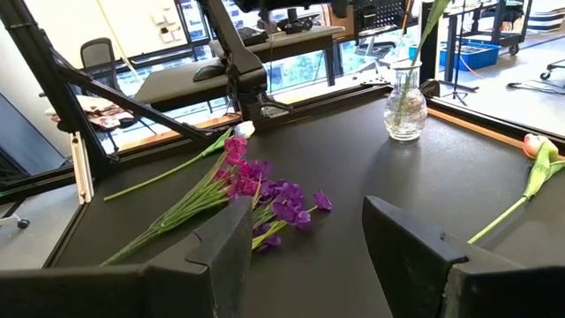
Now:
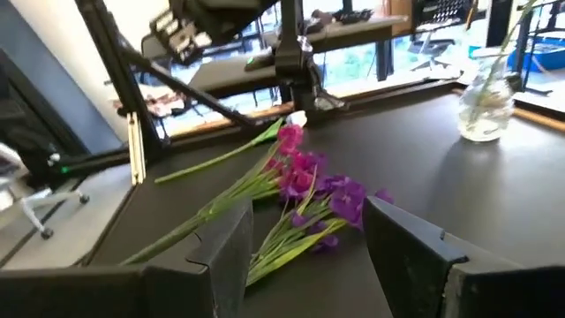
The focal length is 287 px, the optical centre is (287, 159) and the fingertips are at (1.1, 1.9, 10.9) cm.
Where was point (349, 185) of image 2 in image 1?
[287, 190]
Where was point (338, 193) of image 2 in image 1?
[279, 197]
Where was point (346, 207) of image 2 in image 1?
[286, 209]
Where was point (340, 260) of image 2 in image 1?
[286, 258]
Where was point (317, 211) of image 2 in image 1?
[262, 215]
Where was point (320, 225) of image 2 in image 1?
[265, 227]
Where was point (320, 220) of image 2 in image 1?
[265, 223]
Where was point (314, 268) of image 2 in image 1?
[260, 266]
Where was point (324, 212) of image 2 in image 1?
[268, 215]
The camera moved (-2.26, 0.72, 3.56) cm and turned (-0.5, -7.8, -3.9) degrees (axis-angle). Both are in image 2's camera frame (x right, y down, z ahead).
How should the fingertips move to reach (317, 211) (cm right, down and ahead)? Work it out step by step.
Match in image 1: (262, 215)
Lens distortion: small
With the camera's turn undone = (262, 215) rotated by (0.5, 7.8, 3.9) degrees = (297, 212)
Shift in x = 297 - 317 = -20 px
Pixels from centre = 297 - 287 = 10 px
Depth = (focal length * move right - pixels from centre * move ahead) / shift = (287 * (-2.26) - 10 * 3.56) / (-20) = (-648.62 - 35.6) / (-20) = -684.22 / (-20) = 34.2 cm
Right of the camera = (x - centre x) * depth / focal length = (317 - 287) * 34.2 / 287 = 3.6 cm
Down from the camera = (y - centre y) * depth / focal length = (211 - 159) * 34.2 / 287 = 6.2 cm
From the fingertips = (right, down, depth) - fingertips = (3.6, 6.2, 34.2) - (1.1, 1.9, 10.9) = (2.5, 4.3, 23.3) cm
If I closed now, would that point be between the fingertips? no
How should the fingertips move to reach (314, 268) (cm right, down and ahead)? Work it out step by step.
Match in image 1: (260, 266)
Lens distortion: small
With the camera's turn undone = (260, 266) rotated by (0.5, 7.8, 3.9) degrees = (292, 262)
Shift in x = 292 - 314 = -22 px
Pixels from centre = 292 - 287 = 5 px
Depth = (focal length * move right - pixels from centre * move ahead) / shift = (287 * (-2.26) - 5 * 3.56) / (-22) = (-648.62 - 17.8) / (-22) = -666.42 / (-22) = 30.3 cm
Right of the camera = (x - centre x) * depth / focal length = (314 - 287) * 30.3 / 287 = 2.9 cm
Down from the camera = (y - centre y) * depth / focal length = (268 - 159) * 30.3 / 287 = 11.5 cm
From the fingertips = (right, down, depth) - fingertips = (2.9, 11.5, 30.3) - (1.1, 1.9, 10.9) = (1.8, 9.6, 19.4) cm
If I closed now, would that point be between the fingertips? no
